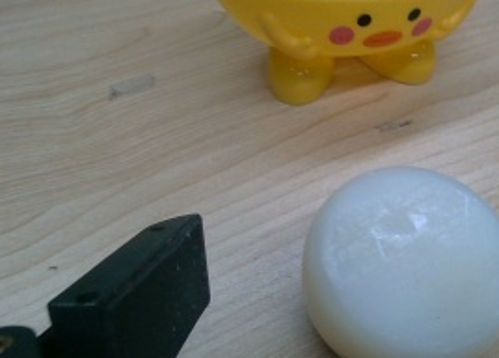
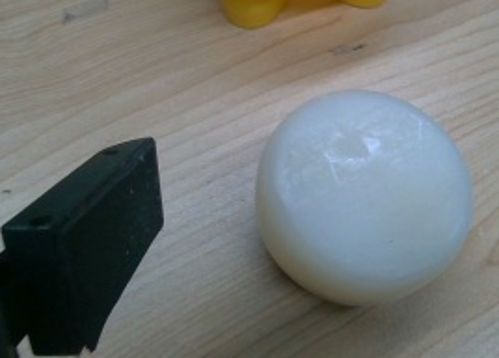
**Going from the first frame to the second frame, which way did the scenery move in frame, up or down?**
up

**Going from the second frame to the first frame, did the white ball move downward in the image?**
yes

